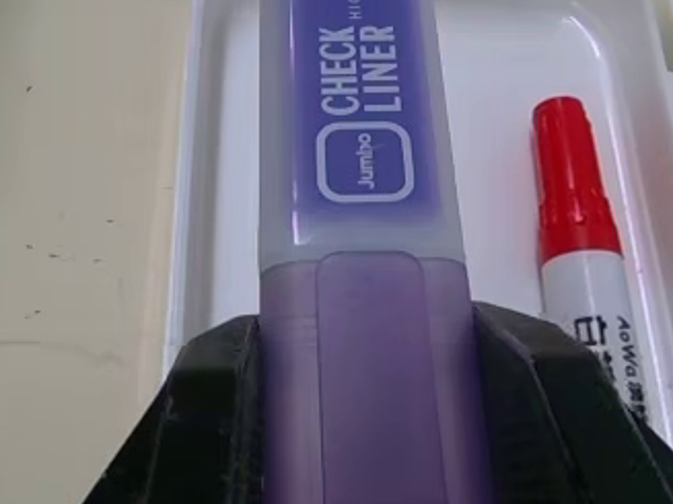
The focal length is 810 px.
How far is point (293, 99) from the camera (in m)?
0.109
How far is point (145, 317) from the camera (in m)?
0.147
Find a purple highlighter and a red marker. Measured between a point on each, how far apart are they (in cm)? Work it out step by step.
Purple highlighter: pixel (377, 474), depth ≈ 8.7 cm
Red marker: pixel (583, 278), depth ≈ 14.8 cm
Gap in the image plane ≈ 4.8 cm
Depth gap = 14.8 - 8.7 = 6.1 cm
Straight-line distance = sqrt(gap in the image plane^2 + depth gap^2) = sqrt(4.8^2 + 6.1^2) = 7.8 cm
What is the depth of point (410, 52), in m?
0.113
